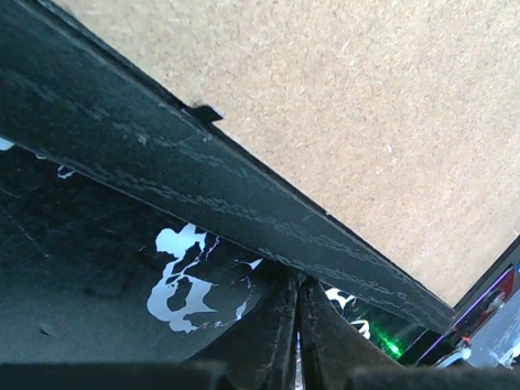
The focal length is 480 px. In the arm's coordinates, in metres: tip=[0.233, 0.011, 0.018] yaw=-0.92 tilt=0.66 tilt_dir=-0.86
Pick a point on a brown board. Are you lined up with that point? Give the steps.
Brown board: at (424, 79)
Going straight down, the gripper lands at: (296, 279)
Gap right in the picture ≈ 0.040 m
Gap up in the picture ≈ 0.058 m
Picture right, in the arm's axes = (cos(yaw), sin(yaw)) = (cos(-0.92), sin(-0.92)) = (0.606, -0.796)
Picture up, in the arm's axes = (-sin(yaw), cos(yaw)) = (0.796, 0.606)
Move = gap right × picture right + gap up × picture up = 0.040 × (0.606, -0.796) + 0.058 × (0.796, 0.606) = (0.070, 0.003) m
New position = tip + move = (0.233, 0.011) + (0.070, 0.003) = (0.303, 0.014) m
Distance to move = √(0.070² + 0.003²) = 0.070 m
Lined up (within 0.02 m)? 0.070 ≥ 0.02, so no
